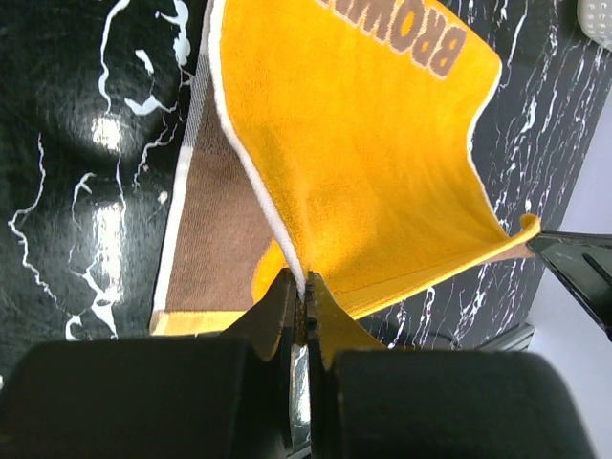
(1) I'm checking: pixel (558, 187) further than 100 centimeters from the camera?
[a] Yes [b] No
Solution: [b]
